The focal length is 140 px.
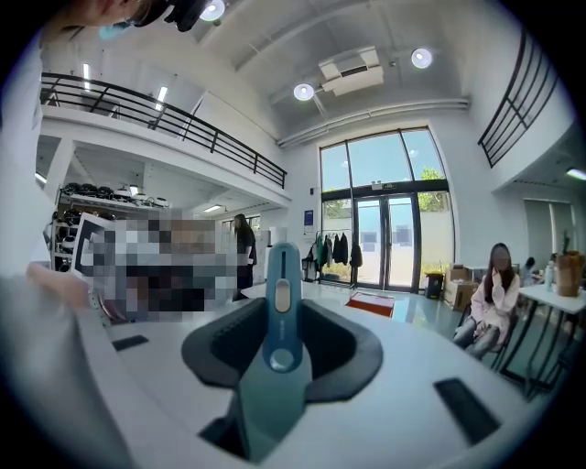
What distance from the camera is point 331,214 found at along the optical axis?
3.88 metres

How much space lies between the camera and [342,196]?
3.67m

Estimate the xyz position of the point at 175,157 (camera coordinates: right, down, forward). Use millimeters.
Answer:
(-1959, -1355, 1842)

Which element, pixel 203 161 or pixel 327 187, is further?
pixel 327 187

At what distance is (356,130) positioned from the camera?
3.16 meters

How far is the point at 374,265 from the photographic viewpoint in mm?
3116

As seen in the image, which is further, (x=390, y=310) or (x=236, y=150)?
(x=236, y=150)

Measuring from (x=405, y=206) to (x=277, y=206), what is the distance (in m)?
3.60

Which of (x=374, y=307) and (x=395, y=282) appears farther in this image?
(x=395, y=282)

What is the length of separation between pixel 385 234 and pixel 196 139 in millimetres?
4868

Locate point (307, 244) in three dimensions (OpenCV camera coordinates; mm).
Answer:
(585, 291, 3958)

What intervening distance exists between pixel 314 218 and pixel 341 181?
1.37 meters

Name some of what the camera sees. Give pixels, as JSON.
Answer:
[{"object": "utility knife", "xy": [281, 285]}]

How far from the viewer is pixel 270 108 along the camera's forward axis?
3.65m

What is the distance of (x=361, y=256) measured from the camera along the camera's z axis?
3.07 meters

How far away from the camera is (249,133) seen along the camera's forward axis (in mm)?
3366

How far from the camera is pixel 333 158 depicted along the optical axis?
392.5 centimetres

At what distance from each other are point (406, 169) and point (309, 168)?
2719 millimetres
